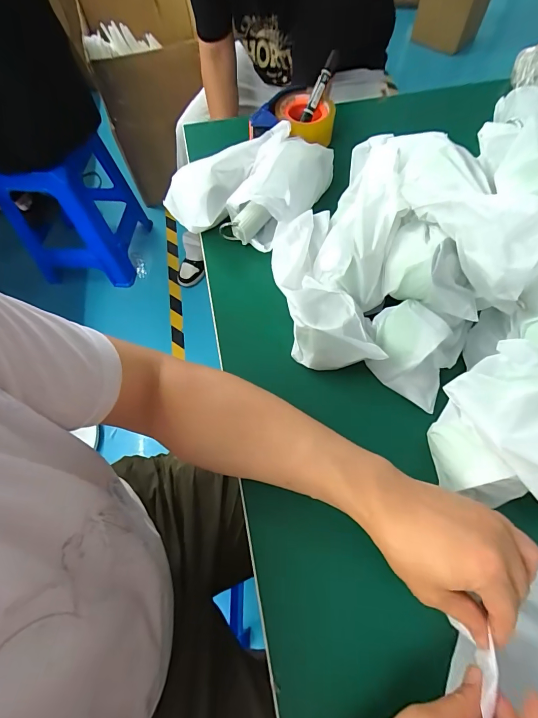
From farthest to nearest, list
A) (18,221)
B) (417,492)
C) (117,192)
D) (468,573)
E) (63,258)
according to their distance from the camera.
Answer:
(117,192), (63,258), (18,221), (417,492), (468,573)

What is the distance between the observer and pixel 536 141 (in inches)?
12.24

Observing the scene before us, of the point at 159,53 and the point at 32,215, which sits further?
the point at 32,215

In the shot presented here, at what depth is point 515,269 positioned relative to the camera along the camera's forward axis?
31.8cm

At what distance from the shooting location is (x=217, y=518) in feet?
1.636

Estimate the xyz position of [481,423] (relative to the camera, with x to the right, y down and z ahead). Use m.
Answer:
(0.185, 0.056, 0.316)

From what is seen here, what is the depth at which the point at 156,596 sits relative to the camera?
36.8 centimetres

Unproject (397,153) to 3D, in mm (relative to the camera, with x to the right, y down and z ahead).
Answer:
(140, -224, 397)

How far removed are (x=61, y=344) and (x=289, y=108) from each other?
534mm

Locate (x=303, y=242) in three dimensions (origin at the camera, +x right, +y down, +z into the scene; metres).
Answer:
(0.043, -0.143, 0.449)

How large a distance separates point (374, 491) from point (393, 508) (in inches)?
0.70

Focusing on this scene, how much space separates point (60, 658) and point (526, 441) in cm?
37.8

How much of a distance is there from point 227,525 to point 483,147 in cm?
56.1

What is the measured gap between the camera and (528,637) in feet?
0.999

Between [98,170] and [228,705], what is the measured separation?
6.470 feet

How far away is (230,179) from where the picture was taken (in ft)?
1.676

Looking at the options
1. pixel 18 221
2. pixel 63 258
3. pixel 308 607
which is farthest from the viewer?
pixel 63 258

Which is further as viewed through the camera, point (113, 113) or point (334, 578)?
point (113, 113)

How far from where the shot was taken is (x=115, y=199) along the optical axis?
5.177 ft

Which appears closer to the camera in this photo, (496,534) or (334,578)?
(496,534)

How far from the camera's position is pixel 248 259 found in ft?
1.701

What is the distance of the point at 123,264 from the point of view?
4.674 ft

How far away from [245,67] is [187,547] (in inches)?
46.78
